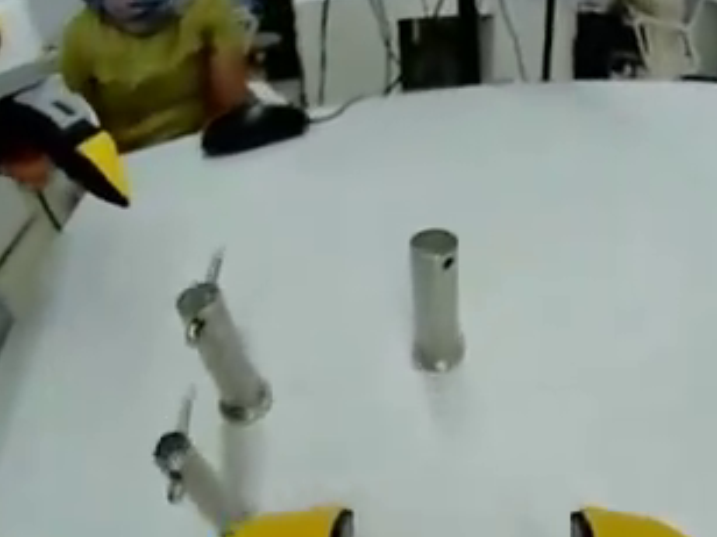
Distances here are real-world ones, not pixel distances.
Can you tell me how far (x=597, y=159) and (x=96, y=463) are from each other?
0.418 metres

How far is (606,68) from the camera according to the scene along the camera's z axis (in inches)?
74.70

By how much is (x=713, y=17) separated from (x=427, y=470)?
3970 millimetres

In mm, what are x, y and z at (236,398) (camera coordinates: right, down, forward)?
(-55, 56, 208)

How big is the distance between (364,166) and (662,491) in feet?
1.071

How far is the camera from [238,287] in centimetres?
29.5

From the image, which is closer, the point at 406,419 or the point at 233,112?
the point at 406,419

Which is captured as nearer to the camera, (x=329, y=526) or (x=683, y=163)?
(x=329, y=526)

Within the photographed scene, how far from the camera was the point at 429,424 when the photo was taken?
19.9 cm

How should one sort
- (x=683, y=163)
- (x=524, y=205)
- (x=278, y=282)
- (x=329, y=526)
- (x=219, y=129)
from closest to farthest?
(x=329, y=526)
(x=278, y=282)
(x=524, y=205)
(x=683, y=163)
(x=219, y=129)

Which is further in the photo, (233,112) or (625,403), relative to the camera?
(233,112)

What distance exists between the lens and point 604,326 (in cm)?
22.8

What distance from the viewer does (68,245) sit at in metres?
0.378

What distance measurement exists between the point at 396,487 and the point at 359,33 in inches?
74.47

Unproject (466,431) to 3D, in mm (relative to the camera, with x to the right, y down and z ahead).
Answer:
(44, 68, 194)

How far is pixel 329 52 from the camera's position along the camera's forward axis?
1.845 metres

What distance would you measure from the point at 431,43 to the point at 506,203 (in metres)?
2.240

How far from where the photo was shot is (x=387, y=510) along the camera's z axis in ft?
0.558

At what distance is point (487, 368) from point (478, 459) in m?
0.049

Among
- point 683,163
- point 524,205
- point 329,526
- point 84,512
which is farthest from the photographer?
point 683,163

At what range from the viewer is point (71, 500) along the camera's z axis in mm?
185

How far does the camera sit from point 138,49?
839 millimetres

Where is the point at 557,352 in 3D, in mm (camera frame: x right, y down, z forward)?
(95, 40, 220)
